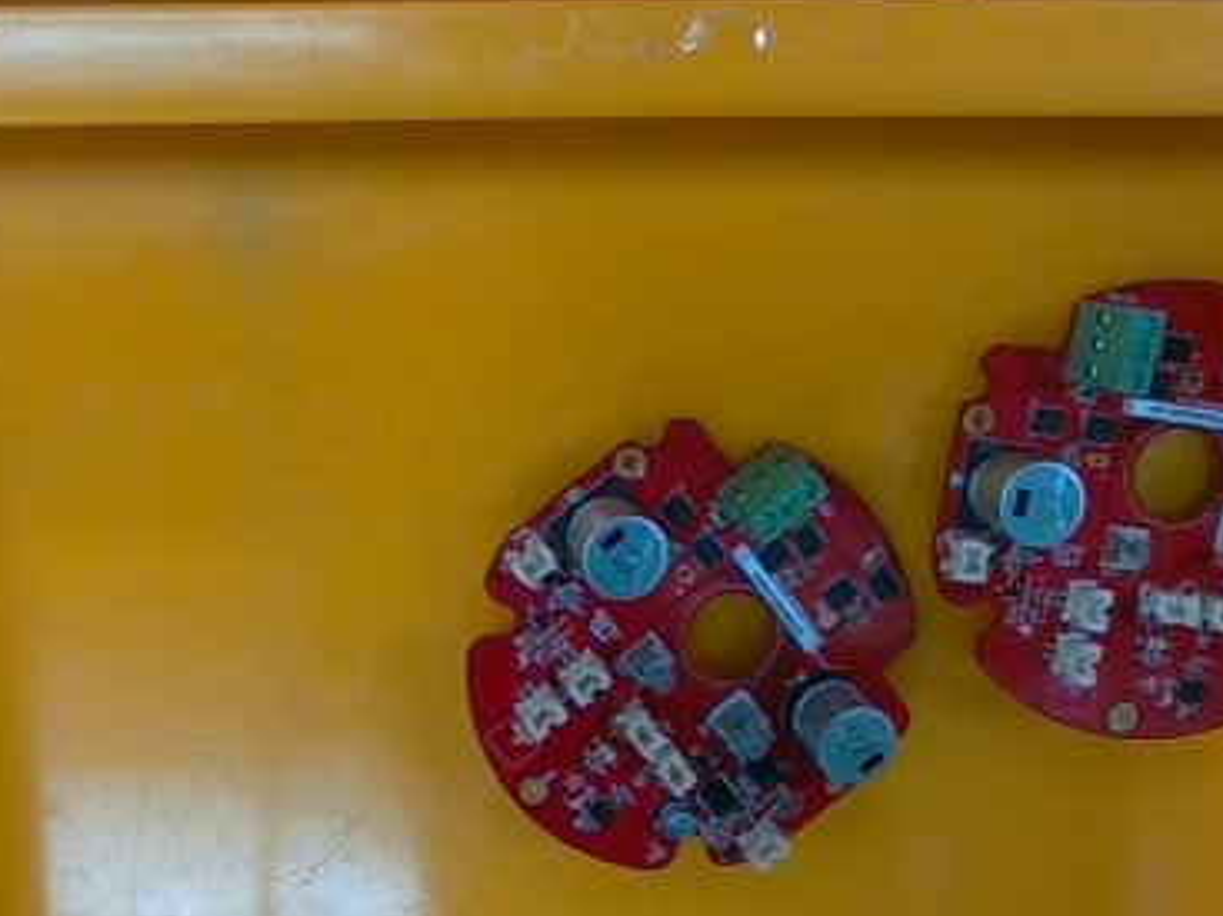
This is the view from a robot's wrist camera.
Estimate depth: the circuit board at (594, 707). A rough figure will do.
10 in.
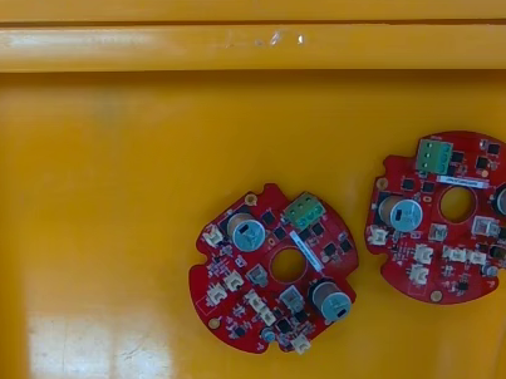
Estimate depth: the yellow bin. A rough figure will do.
9 in.
